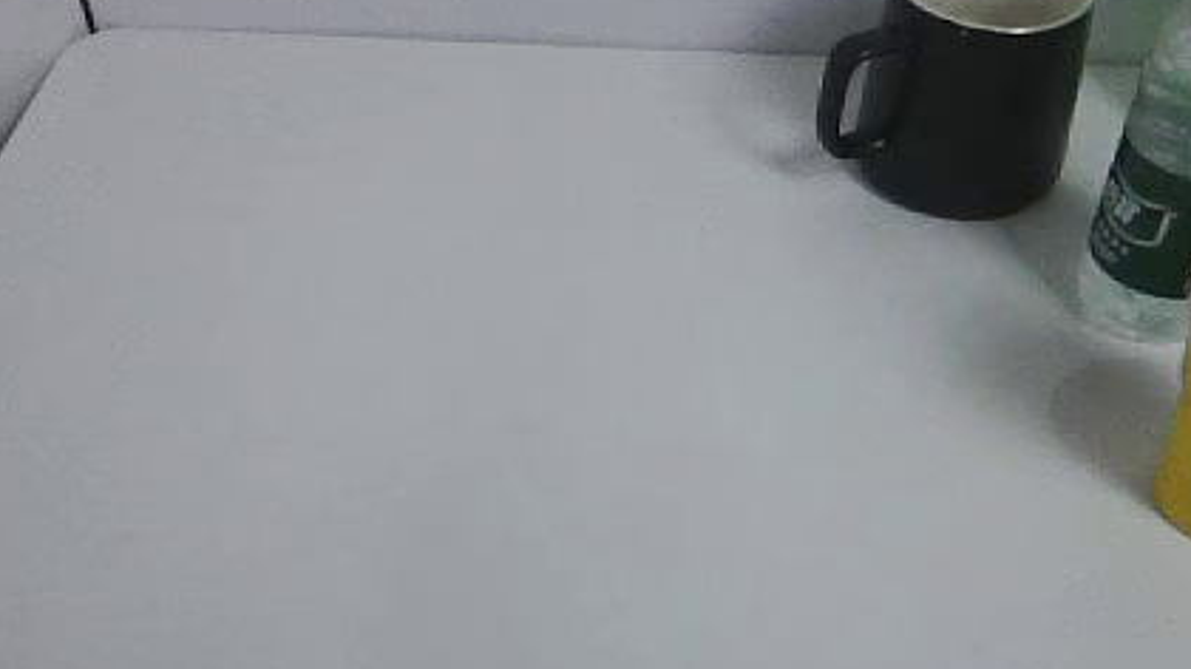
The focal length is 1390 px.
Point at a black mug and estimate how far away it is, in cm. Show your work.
Location: (974, 58)
Opposite edges: (835, 46), (1077, 97)
Size in pixels = √((1077 − 835)² + (97 − 46)²) = 247 px
Actual size ≈ 10.3 cm
Distance from the camera = focal length × actual size / size in pixels = 1390 × 10.3 / 247 = 58.0 cm
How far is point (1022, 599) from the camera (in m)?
0.451
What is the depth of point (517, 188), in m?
0.596
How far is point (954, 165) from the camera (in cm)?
57.7
